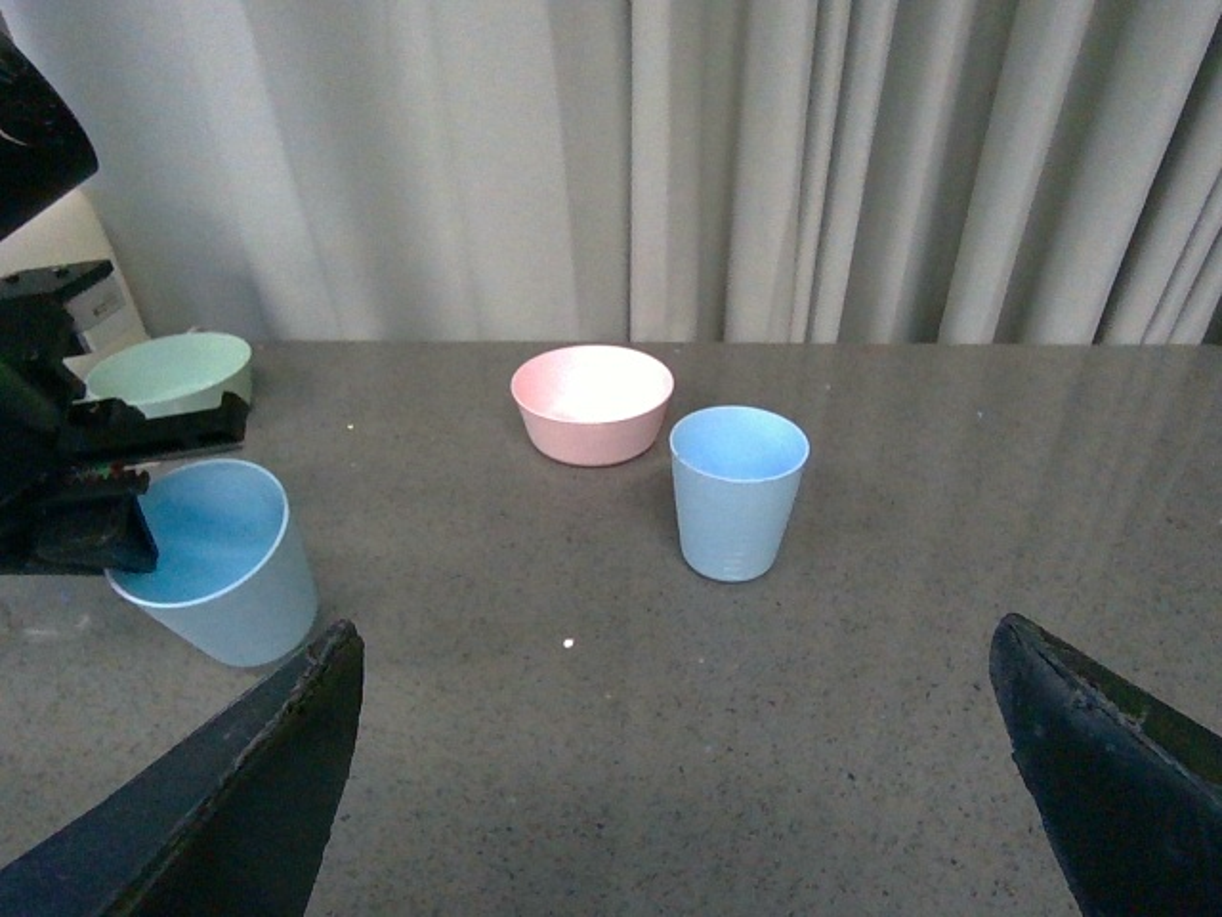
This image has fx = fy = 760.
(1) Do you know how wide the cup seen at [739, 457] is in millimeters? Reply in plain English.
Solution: Side to side, the width of the cup seen at [739, 457] is about 65 millimeters.
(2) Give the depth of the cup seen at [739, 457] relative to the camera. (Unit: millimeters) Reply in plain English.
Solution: Along the camera's viewing axis, the cup seen at [739, 457] is 462 millimeters out.
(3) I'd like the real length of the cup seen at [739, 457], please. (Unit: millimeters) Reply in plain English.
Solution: The overall length of the cup seen at [739, 457] works out to 104 millimeters.
